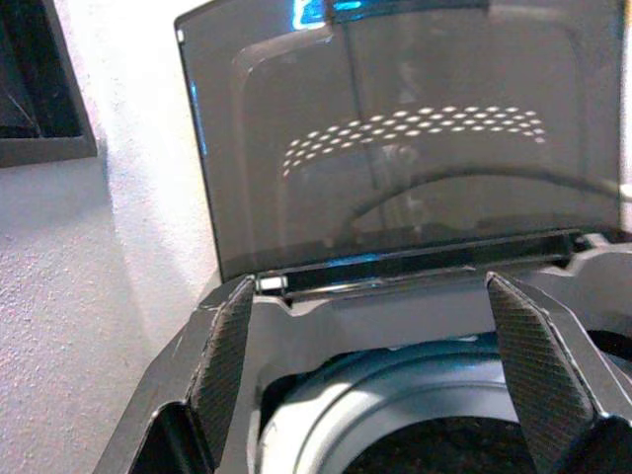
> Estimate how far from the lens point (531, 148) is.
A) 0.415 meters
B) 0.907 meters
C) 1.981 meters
A
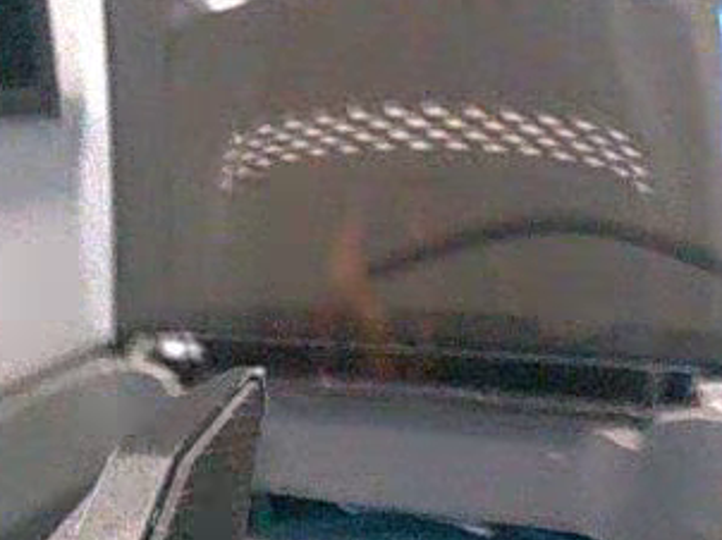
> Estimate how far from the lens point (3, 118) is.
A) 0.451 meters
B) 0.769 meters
B
